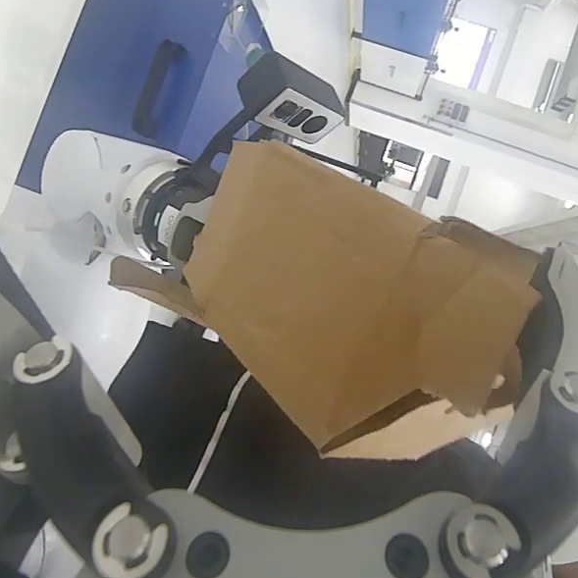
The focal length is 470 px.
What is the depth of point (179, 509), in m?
0.062
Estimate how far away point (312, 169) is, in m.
0.162
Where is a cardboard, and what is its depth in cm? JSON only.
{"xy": [374, 316], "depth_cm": 13.4}
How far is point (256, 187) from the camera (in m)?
0.175
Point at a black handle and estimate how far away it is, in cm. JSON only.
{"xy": [169, 53], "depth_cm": 66.1}
